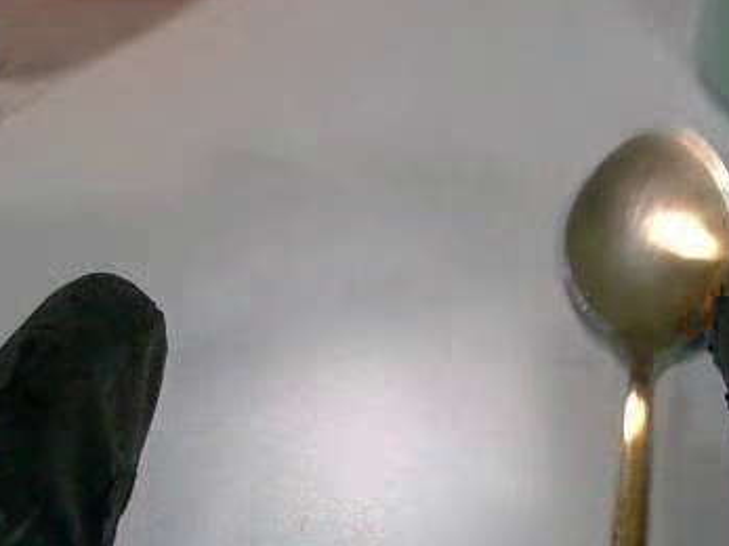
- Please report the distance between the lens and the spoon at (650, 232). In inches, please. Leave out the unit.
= 7.7
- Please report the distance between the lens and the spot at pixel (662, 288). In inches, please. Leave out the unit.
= 7.3
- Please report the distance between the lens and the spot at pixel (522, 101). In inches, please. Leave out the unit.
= 9.5
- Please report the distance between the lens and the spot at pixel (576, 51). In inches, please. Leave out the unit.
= 10.0
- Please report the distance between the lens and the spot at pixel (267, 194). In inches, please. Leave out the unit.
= 8.9
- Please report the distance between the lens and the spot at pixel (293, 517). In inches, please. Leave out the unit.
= 6.6
